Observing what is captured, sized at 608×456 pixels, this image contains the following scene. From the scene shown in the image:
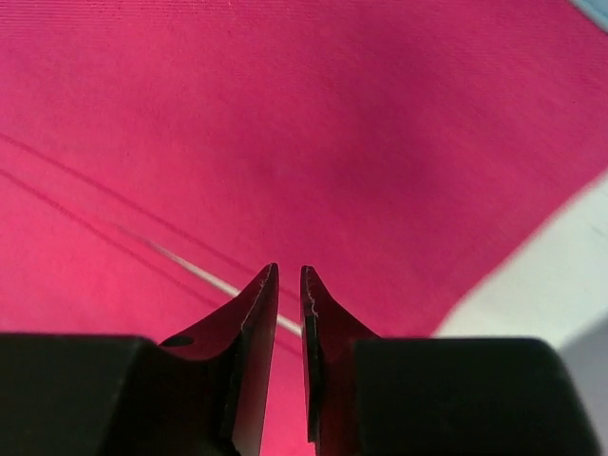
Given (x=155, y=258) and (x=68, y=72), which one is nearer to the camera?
(x=68, y=72)

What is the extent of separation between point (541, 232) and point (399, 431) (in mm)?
201

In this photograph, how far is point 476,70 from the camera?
0.16 meters

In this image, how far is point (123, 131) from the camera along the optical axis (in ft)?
0.61

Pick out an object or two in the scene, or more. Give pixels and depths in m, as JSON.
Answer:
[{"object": "fabric", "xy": [286, 115], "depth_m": 0.172}]

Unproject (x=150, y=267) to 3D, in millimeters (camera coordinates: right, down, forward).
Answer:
(-95, 21, 228)

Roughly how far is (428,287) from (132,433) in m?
0.20

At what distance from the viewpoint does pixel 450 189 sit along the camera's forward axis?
17.9 cm

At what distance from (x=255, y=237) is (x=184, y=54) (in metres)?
0.10

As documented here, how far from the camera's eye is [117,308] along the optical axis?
25.1cm

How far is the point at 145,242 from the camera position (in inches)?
8.63

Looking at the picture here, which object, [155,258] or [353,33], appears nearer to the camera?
[353,33]

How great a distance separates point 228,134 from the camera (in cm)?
18.0

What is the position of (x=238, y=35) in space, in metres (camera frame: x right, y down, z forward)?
(-0.028, -0.084, 0.157)

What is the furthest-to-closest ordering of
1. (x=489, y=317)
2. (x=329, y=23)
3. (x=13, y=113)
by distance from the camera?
(x=489, y=317)
(x=13, y=113)
(x=329, y=23)

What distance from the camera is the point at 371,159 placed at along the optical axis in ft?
0.58

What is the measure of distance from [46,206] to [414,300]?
22.1 centimetres

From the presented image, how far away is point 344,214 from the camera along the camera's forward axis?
194 millimetres
